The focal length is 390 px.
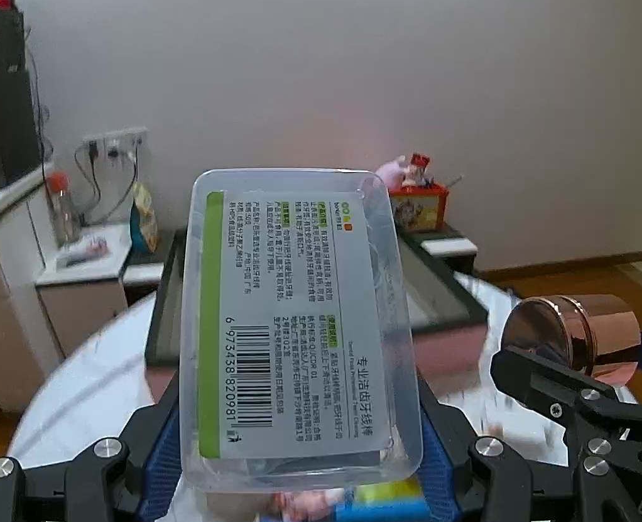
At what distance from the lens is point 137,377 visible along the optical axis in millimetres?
301

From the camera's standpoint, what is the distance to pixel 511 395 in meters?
0.13

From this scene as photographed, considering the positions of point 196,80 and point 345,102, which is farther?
point 345,102

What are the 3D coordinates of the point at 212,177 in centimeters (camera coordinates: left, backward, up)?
(3.1, -10.5, 2.4)

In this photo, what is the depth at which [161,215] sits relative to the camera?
4.450 feet

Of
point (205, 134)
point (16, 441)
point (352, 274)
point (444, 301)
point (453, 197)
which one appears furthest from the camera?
point (453, 197)

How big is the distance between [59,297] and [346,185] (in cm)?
120.3

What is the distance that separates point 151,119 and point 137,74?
0.564 feet

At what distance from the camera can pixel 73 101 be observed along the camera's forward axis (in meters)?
1.08

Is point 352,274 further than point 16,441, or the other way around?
point 16,441

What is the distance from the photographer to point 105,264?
3.460 feet

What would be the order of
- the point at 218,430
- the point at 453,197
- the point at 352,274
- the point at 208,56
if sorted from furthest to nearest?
the point at 453,197 → the point at 208,56 → the point at 352,274 → the point at 218,430

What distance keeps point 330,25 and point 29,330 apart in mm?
1407

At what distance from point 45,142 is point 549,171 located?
7.358ft

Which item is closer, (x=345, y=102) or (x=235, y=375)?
(x=235, y=375)

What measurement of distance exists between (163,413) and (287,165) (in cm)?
137.0

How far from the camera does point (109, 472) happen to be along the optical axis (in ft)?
0.20

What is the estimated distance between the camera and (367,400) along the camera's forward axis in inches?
3.41

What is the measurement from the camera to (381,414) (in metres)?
0.09

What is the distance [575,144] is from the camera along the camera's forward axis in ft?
5.42

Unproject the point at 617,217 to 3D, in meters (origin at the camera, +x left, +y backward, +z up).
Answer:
(-1.927, -1.953, 0.295)

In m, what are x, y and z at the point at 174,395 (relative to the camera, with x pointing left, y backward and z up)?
(0.037, -0.089, -0.034)

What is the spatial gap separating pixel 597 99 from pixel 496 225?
3.178 feet
